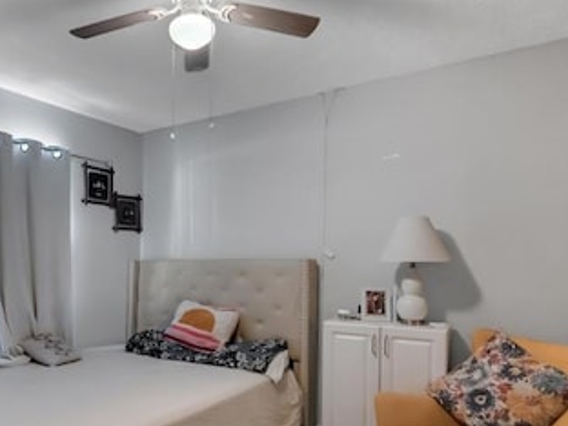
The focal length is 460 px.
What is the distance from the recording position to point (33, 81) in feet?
9.37

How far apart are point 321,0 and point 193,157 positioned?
188 centimetres

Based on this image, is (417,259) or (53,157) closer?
(417,259)

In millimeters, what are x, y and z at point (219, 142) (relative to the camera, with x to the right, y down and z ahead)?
(-550, -549, 3731)

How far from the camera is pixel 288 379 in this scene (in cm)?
291

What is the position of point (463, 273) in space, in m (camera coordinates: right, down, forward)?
(1.00, 0.38, 2.91)

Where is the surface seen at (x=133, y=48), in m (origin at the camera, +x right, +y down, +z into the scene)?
(-0.85, -0.90, 2.54)

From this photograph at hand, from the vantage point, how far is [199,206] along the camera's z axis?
3764 millimetres

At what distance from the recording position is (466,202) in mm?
2941

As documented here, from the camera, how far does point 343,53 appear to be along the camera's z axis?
9.29 ft

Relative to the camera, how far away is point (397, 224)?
2808mm

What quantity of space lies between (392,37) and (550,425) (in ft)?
6.50

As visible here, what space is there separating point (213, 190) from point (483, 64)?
75.8 inches

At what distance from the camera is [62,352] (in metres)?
2.72

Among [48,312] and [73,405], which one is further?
[48,312]

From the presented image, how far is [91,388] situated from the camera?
212cm

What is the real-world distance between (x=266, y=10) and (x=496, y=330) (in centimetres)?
202

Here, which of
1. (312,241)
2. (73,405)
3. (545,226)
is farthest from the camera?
(312,241)

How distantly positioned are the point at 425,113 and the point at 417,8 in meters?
0.83

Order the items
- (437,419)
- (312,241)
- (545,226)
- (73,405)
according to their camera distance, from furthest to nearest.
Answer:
(312,241) > (545,226) > (437,419) > (73,405)

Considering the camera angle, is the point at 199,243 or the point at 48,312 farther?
the point at 199,243

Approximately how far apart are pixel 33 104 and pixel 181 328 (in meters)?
1.93

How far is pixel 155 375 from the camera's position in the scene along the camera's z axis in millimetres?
2460
